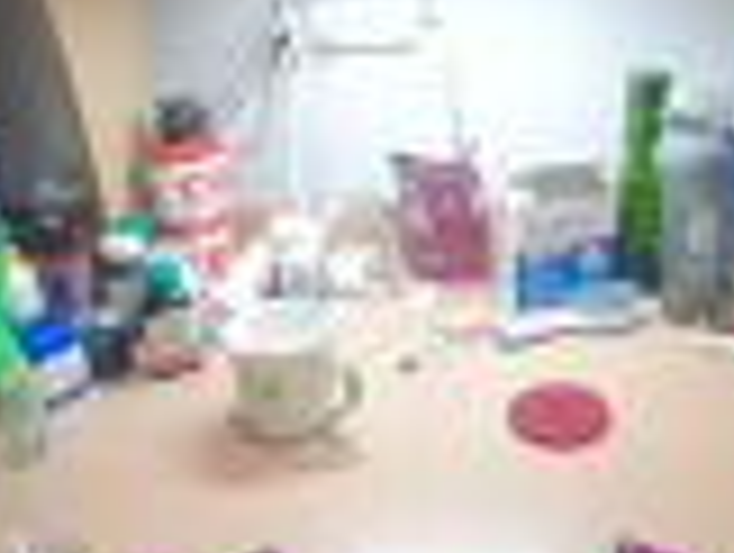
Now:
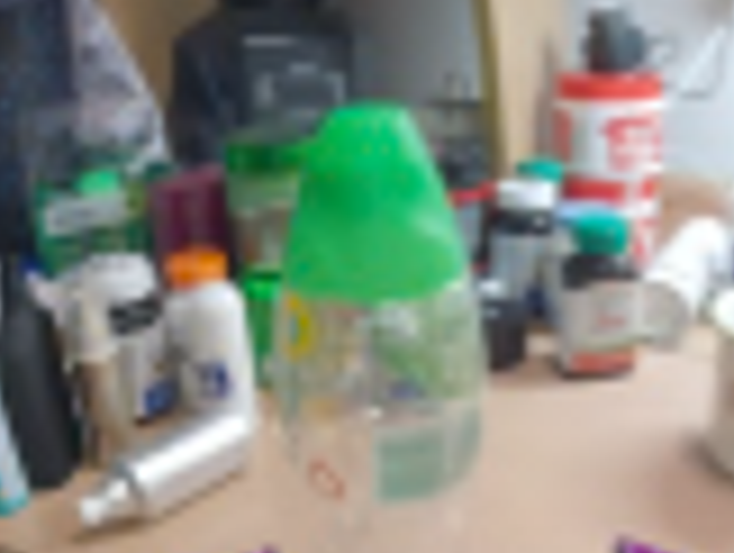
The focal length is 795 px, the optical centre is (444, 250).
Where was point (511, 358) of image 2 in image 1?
[119, 368]
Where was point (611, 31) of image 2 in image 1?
[176, 110]
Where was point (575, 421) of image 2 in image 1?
[162, 407]
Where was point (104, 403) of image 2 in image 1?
out of view
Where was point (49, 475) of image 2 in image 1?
out of view
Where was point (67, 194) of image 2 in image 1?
out of view
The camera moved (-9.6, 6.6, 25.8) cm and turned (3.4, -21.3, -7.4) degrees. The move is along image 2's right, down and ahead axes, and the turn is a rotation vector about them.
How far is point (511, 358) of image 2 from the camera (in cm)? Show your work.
In image 1: (119, 368)
Lens distortion: too large to triangulate
Estimated depth ≈ 56.2 cm
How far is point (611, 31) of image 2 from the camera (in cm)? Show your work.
In image 1: (176, 110)
Lens distortion: too large to triangulate
Estimated depth ≈ 66.3 cm
